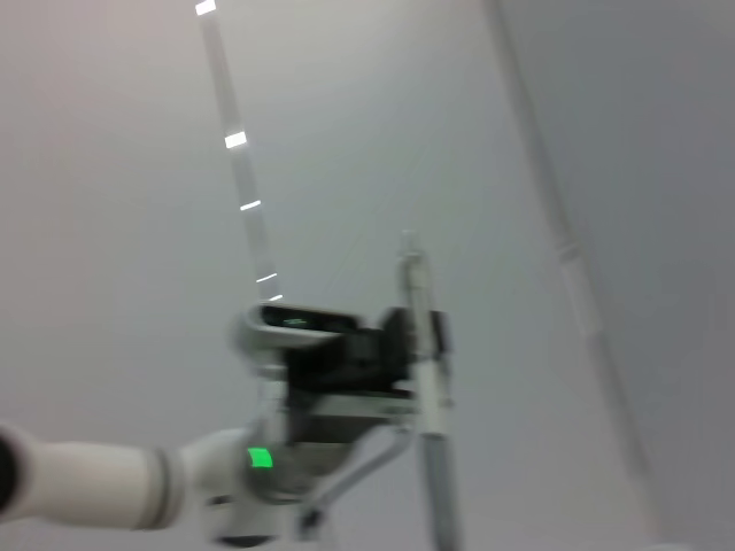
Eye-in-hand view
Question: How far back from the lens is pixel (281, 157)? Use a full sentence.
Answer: The camera sees pixel (281, 157) at a depth of 35.2 inches.

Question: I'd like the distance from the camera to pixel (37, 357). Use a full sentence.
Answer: The depth of pixel (37, 357) is 31.2 inches.

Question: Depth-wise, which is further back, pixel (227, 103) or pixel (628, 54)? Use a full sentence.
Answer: Depth comparison of pixel (227, 103) and pixel (628, 54): the farther is pixel (227, 103).

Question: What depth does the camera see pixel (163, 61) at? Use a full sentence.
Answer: Relative to the camera, pixel (163, 61) sits at a depth of 35.1 inches.

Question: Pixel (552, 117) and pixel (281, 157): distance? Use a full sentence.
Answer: Pixel (552, 117) and pixel (281, 157) are 14.0 inches apart.

